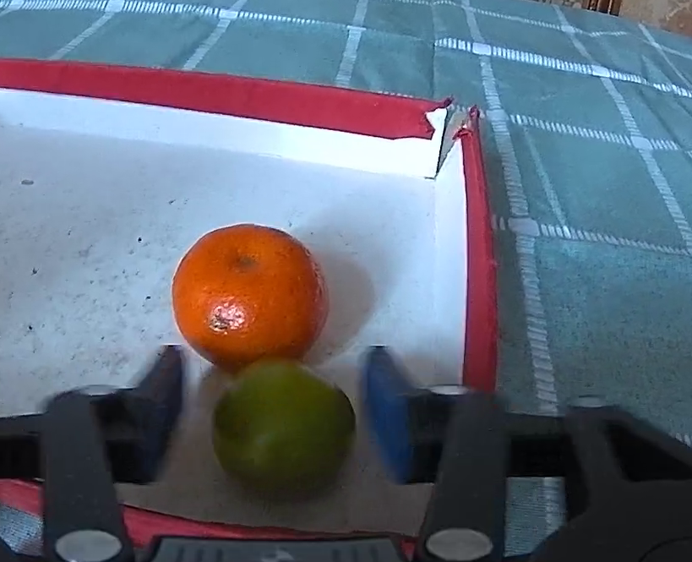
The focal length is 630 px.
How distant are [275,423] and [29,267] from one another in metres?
0.128

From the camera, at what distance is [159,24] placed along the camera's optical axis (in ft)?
1.300

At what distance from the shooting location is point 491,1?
514 millimetres

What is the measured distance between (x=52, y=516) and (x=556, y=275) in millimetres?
211

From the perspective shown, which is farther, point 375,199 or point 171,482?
point 375,199

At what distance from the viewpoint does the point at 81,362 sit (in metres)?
0.178

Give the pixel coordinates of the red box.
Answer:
(481, 256)

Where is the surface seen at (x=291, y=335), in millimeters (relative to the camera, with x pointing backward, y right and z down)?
(-169, -15, 15)

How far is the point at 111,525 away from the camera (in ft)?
0.201

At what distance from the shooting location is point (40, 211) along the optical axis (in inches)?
8.88

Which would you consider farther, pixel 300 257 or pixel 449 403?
pixel 300 257

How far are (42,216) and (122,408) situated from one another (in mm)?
158

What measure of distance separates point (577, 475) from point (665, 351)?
0.162 meters

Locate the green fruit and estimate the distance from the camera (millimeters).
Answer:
(284,425), 126 millimeters

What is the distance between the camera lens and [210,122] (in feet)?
0.867

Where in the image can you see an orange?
(250,296)

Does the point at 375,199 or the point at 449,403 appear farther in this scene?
the point at 375,199

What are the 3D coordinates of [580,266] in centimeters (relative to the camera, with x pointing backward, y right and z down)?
(-24.4, 9.5, -0.4)

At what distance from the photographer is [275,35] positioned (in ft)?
1.298

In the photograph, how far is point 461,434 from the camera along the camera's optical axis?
0.085m
